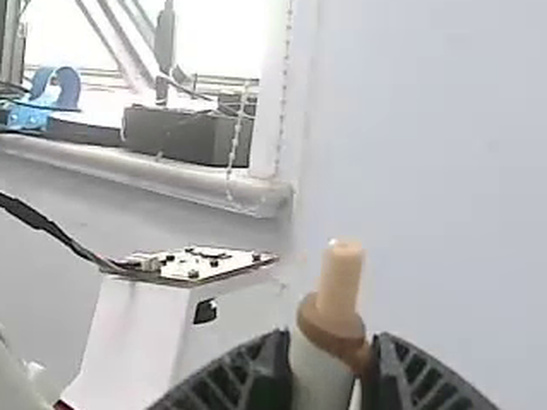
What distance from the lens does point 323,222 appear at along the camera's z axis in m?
0.72

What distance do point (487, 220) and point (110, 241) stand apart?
1.792 ft

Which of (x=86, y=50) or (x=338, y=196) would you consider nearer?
(x=338, y=196)

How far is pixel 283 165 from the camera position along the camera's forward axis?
2.495 ft

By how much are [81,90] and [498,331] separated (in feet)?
3.00

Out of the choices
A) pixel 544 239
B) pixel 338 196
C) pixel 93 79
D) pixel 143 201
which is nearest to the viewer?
pixel 544 239

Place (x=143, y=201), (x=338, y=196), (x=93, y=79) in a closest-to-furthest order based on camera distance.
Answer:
1. (x=338, y=196)
2. (x=143, y=201)
3. (x=93, y=79)

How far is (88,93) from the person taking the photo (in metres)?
1.30

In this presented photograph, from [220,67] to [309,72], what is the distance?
0.30 meters

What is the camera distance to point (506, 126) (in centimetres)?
57.5

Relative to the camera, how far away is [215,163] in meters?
0.88

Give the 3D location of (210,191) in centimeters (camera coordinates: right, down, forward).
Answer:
(-6.5, -1.4, 81.5)

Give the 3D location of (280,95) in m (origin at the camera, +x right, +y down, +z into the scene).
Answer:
(0.007, -0.108, 0.765)

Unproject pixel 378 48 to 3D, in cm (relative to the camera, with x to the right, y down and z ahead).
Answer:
(9.1, -13.7, 67.1)

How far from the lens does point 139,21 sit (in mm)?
1188

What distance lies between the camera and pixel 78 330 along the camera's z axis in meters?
1.07

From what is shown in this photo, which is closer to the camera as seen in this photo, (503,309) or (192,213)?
(503,309)

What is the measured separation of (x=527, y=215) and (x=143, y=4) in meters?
0.79

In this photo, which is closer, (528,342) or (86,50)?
(528,342)

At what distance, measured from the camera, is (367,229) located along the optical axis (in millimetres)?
677

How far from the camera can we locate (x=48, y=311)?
112.1cm

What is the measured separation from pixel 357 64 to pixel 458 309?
0.24 m

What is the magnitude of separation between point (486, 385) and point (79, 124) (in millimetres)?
709
